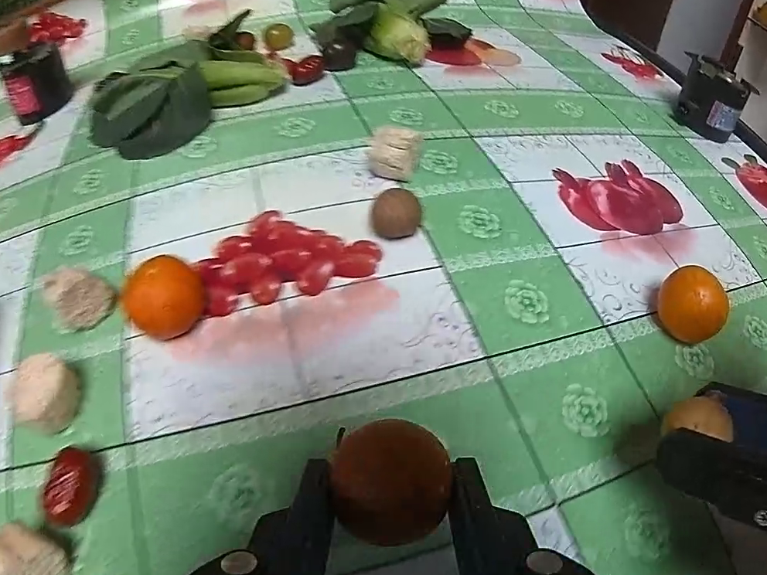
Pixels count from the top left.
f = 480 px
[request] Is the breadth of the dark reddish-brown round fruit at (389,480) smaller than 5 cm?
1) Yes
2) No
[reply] 1) Yes
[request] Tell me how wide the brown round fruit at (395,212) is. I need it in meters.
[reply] 0.022 m.
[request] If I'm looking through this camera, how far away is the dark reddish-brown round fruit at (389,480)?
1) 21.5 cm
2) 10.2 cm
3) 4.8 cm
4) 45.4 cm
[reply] 2) 10.2 cm
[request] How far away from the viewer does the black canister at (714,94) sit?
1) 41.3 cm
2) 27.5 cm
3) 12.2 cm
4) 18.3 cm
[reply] 2) 27.5 cm
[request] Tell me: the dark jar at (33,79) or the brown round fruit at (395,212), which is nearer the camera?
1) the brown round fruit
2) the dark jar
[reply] 1) the brown round fruit
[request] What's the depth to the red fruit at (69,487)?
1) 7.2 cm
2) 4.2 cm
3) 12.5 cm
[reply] 3) 12.5 cm
